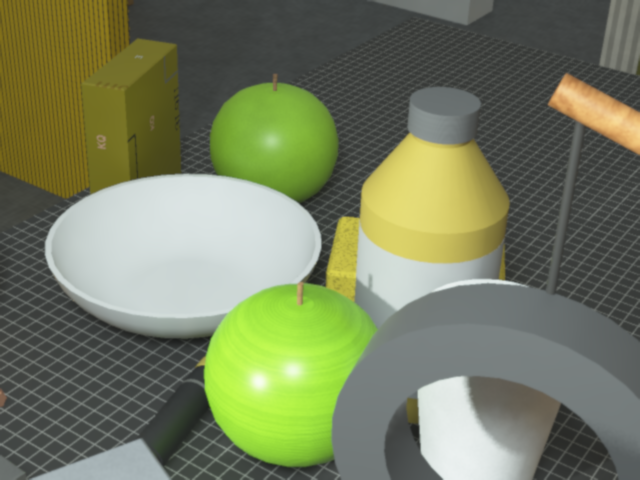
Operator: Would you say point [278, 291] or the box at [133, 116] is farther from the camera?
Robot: Checking point [278, 291] against the box at [133, 116], the farther from the camera turns out to be the box at [133, 116].
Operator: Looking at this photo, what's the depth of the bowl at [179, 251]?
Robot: The distance between the lens and the bowl at [179, 251] is 24.5 in.
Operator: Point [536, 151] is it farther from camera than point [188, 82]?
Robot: no
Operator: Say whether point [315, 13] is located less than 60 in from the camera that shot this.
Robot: no
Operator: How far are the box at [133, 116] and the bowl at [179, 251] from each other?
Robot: The distance separating the box at [133, 116] and the bowl at [179, 251] is roughly 3.2 in.
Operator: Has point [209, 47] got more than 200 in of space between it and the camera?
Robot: no
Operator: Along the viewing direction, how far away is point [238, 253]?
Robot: From where the picture was taken, point [238, 253] is about 24.4 in away.
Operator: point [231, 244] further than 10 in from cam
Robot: yes
